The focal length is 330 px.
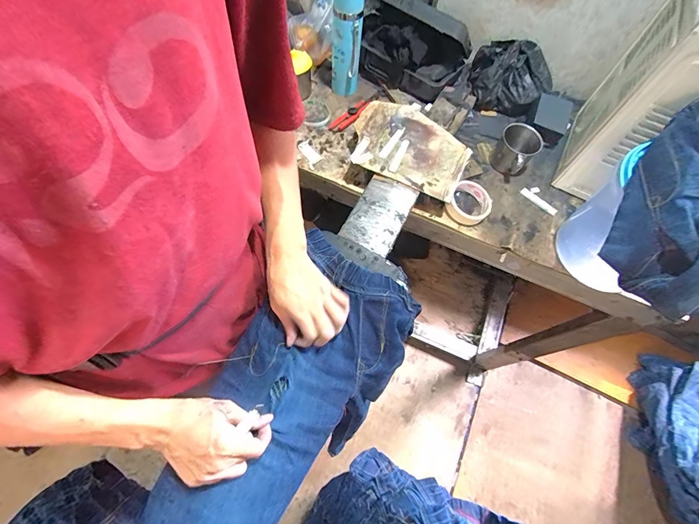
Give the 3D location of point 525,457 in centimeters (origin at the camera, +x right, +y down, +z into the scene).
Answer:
(67.5, 75.1, 125.5)

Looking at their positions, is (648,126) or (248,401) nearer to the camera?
(248,401)

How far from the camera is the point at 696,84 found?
50.8 centimetres

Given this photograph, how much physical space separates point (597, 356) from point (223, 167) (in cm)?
167.2

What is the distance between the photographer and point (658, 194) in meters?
0.45

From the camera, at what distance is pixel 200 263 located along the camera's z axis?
0.32 meters

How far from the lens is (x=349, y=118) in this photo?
2.522ft

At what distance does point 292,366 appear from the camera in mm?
475

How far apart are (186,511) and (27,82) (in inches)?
18.79

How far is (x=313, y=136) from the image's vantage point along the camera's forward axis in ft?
2.49

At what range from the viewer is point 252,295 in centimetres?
47.6

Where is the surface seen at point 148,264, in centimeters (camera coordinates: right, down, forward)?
(-15.5, 0.2, 25.2)

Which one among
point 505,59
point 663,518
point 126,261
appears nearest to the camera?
point 126,261

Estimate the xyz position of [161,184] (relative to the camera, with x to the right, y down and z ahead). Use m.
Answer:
(-0.136, -0.056, 0.236)

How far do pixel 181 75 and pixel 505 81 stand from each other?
786 mm

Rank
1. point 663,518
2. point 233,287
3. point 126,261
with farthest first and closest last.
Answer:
point 663,518 > point 233,287 > point 126,261

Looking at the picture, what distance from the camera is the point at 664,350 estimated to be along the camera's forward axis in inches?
57.93

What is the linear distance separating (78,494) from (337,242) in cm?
78.1

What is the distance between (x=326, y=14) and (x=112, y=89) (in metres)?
0.85

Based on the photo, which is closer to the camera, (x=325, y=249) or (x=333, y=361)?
(x=333, y=361)

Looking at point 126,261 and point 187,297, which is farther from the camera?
point 187,297

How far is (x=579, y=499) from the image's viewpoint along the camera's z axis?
1.25m

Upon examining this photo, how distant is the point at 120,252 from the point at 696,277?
0.63 metres
